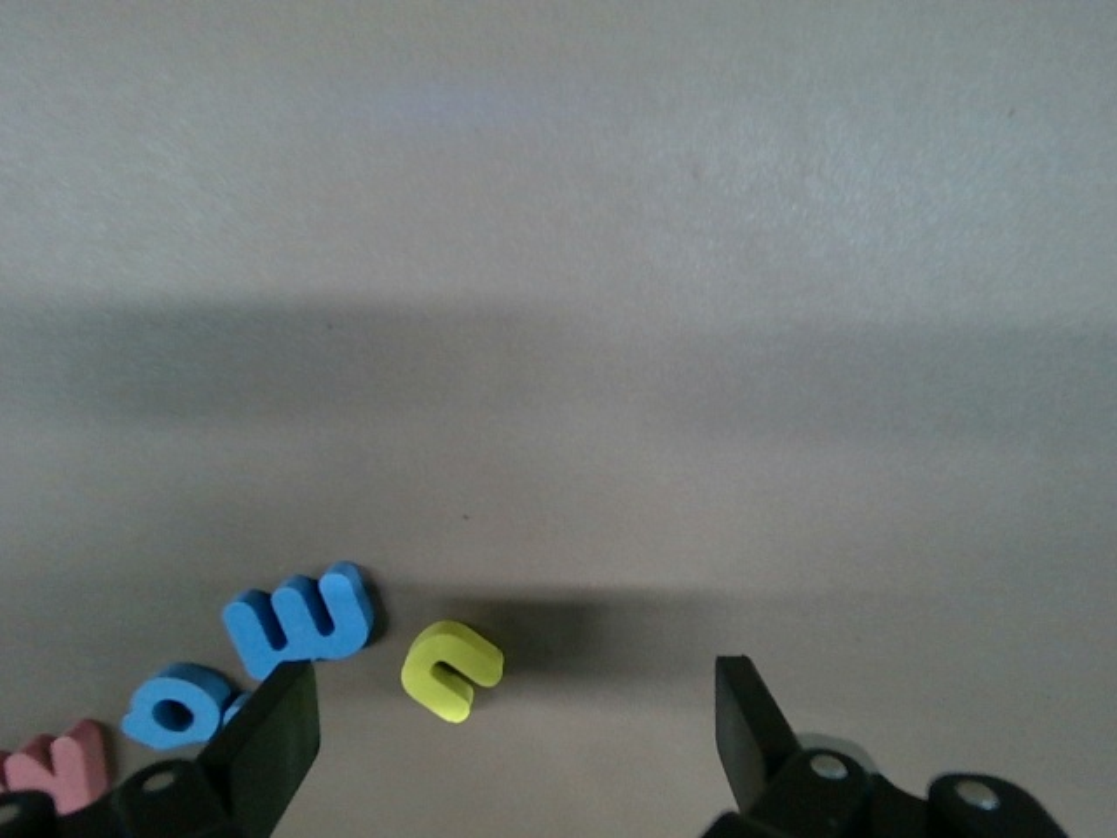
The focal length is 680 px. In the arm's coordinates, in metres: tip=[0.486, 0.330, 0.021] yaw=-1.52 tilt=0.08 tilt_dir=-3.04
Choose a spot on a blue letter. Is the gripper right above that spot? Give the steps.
Blue letter: at (302, 622)
Where the gripper would land: (522, 615)
Offset right in the image ≈ -0.059 m
Offset up in the image ≈ 0.003 m
Image right, in the arm's axes = (cos(yaw), sin(yaw)) = (cos(-1.52), sin(-1.52)) = (0.051, -0.999)
Image up, in the arm's axes = (-sin(yaw), cos(yaw)) = (0.999, 0.051)
Move = offset right × image right + offset up × image up = -0.059 × (0.051, -0.999) + 0.003 × (0.999, 0.051) = (0.000, 0.059) m
New position = tip + move = (0.486, 0.330) + (0.000, 0.059) = (0.486, 0.389) m
Length of the move = √(0.000² + 0.059²) = 0.059 m
Lined up (within 0.02 m)? 0.059 ≥ 0.02, so no
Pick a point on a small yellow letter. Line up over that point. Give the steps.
Small yellow letter: at (454, 669)
Where the gripper would land: (522, 615)
Offset right in the image ≈ -0.020 m
Offset up in the image ≈ -0.017 m
Image right, in the arm's axes = (cos(yaw), sin(yaw)) = (cos(-1.52), sin(-1.52)) = (0.051, -0.999)
Image up, in the arm's axes = (-sin(yaw), cos(yaw)) = (0.999, 0.051)
Move = offset right × image right + offset up × image up = -0.020 × (0.051, -0.999) + (-0.017) × (0.999, 0.051) = (-0.018, 0.019) m
New position = tip + move = (0.486, 0.330) + (-0.018, 0.019) = (0.468, 0.349) m
Length of the move = √((-0.018)² + 0.019²) = 0.026 m
Lined up to begin with (within 0.02 m)? 0.026 ≥ 0.02, so no
